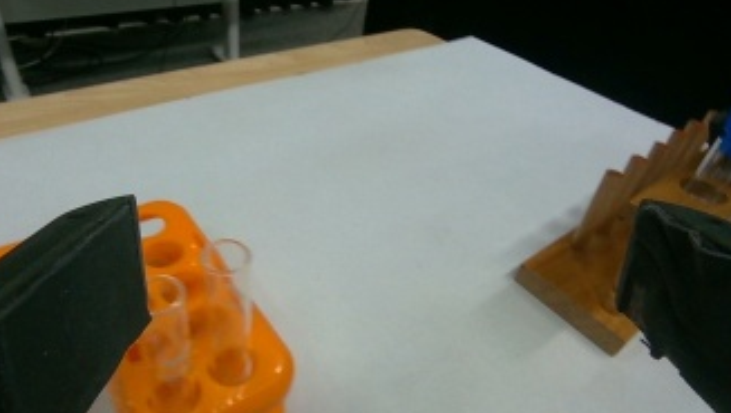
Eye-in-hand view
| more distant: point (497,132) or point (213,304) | Point (497,132). |
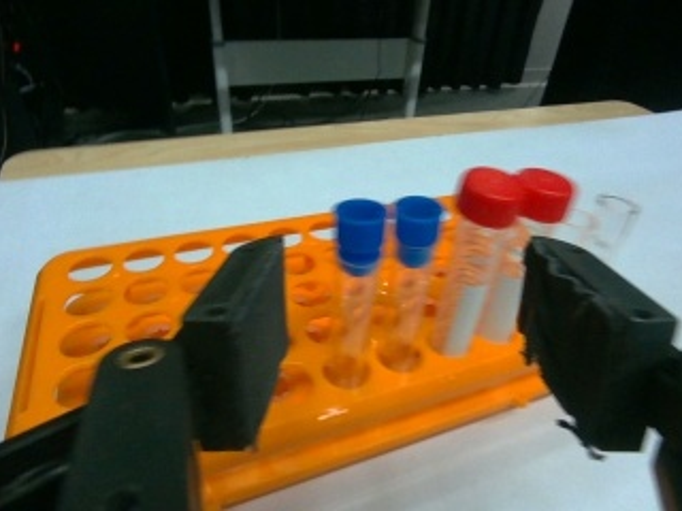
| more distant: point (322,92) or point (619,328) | Point (322,92). |
